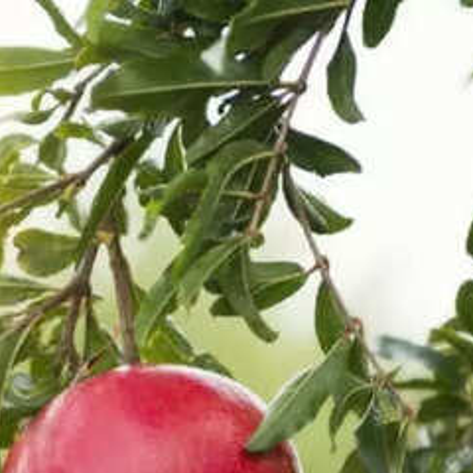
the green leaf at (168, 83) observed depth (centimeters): 67.6
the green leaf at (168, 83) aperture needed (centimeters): 1.5
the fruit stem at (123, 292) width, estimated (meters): 0.005
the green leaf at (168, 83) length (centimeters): 4.8
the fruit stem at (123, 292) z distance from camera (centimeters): 72.5
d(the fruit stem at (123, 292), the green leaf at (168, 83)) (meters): 0.075
